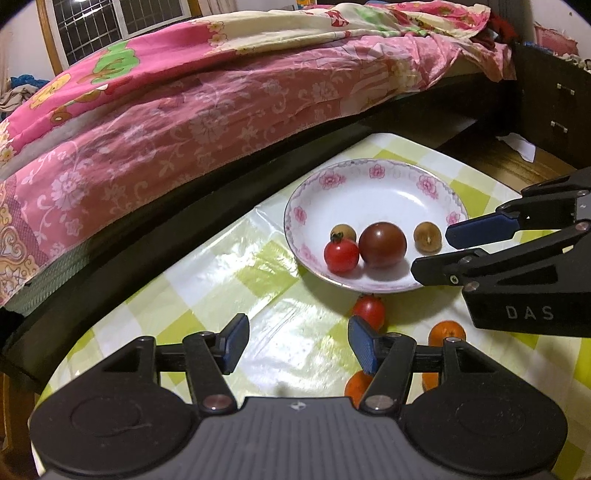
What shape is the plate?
Round
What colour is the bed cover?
The bed cover is mostly pink.
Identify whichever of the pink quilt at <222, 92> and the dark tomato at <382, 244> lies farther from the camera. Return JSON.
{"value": "pink quilt"}
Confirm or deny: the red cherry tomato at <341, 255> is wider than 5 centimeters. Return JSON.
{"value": false}
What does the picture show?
Black grippers reach over a checked cloth holding a plate and small tomato-like fruits, beside a bed with a patterned cover.
